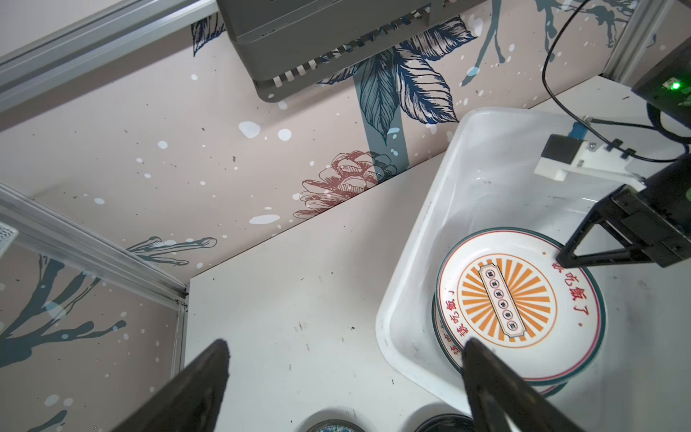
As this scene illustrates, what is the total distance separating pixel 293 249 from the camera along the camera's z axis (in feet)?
1.791

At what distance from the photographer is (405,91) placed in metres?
0.484

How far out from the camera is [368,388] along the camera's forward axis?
0.365 metres

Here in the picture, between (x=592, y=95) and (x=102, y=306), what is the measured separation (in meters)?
1.113

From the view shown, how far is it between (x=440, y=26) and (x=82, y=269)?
748mm

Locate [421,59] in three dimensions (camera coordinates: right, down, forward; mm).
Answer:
(144, -264, 453)

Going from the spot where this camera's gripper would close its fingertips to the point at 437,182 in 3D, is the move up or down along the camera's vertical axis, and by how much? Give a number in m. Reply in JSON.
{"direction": "up", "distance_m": 0.090}

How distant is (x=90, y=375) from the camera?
0.379 m

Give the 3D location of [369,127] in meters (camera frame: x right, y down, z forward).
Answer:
(0.053, -0.161, 0.507)

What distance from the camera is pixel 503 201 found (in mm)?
476

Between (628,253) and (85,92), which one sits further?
(85,92)

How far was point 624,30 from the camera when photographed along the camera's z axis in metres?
0.556

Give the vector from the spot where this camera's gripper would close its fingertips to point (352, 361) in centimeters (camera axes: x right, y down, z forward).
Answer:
(1.5, 17.6, 29.7)

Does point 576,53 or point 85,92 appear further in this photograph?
point 576,53

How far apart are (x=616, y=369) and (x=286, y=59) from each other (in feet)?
1.697

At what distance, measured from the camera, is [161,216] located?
0.466 metres

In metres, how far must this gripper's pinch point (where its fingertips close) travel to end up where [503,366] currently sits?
0.054

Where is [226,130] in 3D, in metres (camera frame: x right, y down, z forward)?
(-0.199, -0.127, 0.412)

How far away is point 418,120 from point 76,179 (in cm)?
61.7

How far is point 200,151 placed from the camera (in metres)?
0.417

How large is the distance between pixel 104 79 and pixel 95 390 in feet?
1.428

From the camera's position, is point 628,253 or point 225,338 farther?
point 225,338

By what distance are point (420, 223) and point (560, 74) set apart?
0.584 meters

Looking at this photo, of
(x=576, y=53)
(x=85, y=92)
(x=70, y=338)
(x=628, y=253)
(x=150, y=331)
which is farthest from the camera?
(x=576, y=53)

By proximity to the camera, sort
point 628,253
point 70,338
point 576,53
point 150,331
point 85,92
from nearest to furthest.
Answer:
1. point 628,253
2. point 85,92
3. point 70,338
4. point 150,331
5. point 576,53

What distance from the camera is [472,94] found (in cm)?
54.0

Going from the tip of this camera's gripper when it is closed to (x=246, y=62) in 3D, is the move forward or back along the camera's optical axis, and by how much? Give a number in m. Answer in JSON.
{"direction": "forward", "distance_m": 0.128}
